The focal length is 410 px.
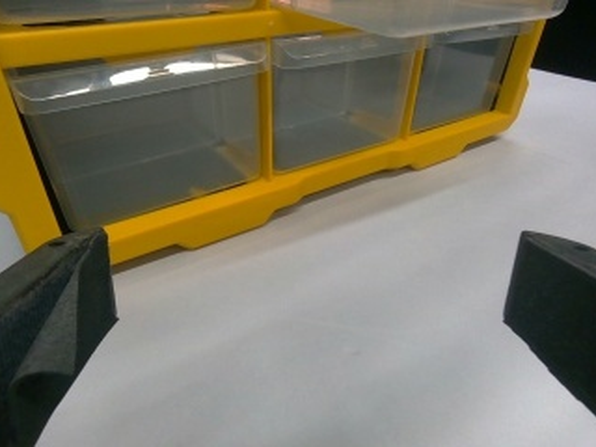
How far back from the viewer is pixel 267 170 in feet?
0.817

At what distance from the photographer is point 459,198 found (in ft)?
0.969

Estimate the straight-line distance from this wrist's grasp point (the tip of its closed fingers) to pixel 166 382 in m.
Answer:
0.093

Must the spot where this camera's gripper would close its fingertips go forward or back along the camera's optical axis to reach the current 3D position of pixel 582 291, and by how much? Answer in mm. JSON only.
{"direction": "back", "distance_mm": 36}

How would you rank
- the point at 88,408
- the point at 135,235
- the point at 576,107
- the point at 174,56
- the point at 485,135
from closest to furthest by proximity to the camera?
the point at 88,408, the point at 174,56, the point at 135,235, the point at 485,135, the point at 576,107

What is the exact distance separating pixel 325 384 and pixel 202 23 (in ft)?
0.545

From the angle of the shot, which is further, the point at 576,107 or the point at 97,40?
the point at 576,107

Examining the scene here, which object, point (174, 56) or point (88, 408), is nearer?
point (88, 408)

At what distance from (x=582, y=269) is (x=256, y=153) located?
18.8cm

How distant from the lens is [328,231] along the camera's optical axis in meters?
0.255

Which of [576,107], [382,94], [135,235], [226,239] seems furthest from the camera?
[576,107]

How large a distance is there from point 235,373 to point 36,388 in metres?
0.111

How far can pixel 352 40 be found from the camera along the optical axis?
23.2 cm

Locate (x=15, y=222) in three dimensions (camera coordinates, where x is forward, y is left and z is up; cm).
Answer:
(16.8, 12.4, 0.0)

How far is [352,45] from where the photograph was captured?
23.3cm

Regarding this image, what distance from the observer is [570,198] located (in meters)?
0.300

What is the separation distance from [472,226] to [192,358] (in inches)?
7.53

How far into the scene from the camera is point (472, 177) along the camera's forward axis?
1.054 feet

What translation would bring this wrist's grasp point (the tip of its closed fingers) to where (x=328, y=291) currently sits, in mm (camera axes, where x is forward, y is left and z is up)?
(96, -14, -27)

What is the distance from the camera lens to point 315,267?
0.226m

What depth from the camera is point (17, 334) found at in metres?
0.059

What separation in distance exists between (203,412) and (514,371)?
0.129 metres

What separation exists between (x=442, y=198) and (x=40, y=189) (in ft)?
0.817

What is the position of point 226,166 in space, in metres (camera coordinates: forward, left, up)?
(0.233, 0.042, 0.033)

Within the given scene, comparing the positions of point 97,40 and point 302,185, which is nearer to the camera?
point 97,40

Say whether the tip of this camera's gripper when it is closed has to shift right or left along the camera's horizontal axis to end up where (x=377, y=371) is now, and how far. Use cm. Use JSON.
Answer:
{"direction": "right", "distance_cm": 3.1}

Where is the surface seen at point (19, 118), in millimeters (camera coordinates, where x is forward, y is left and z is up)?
(157, 114, 43)
